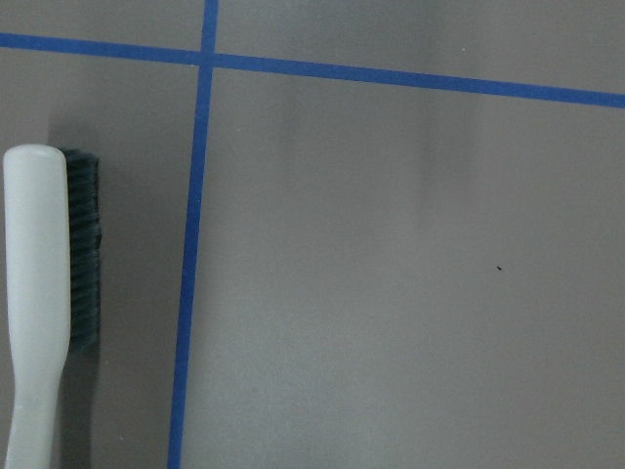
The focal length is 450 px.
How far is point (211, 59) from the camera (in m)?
0.331
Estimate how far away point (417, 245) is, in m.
0.343
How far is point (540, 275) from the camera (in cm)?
34.7
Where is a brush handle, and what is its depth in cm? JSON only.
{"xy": [35, 173], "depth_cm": 28.4}
